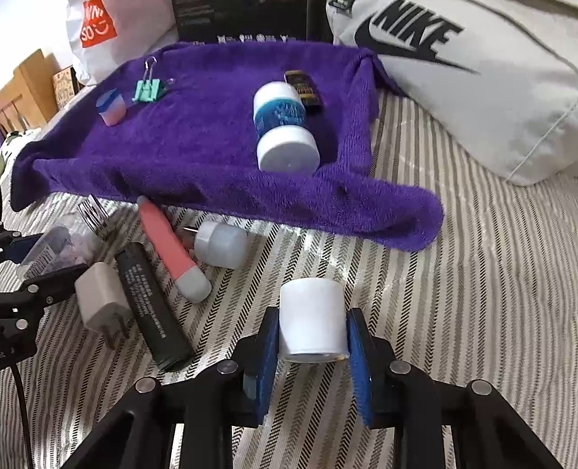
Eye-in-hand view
- the surface at (476, 266) distance to camera (m): 0.14
- estimated depth of the surface at (151, 303) (m): 0.13
- the surface at (402, 35) depth (from camera) (m): 0.18
- the surface at (457, 391) range from camera (m): 0.06
- 3D dist the surface at (199, 120) to the surface at (476, 266) (m): 0.24
- camera range to the surface at (473, 368) (m): 0.10
- camera depth of the surface at (355, 424) (m): 0.10
